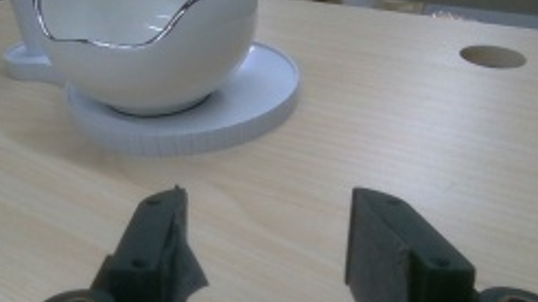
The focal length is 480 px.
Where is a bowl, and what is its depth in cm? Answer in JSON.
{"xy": [145, 3], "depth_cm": 33.4}
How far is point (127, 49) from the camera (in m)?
0.25
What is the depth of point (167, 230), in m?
0.09
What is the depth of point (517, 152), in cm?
27.9
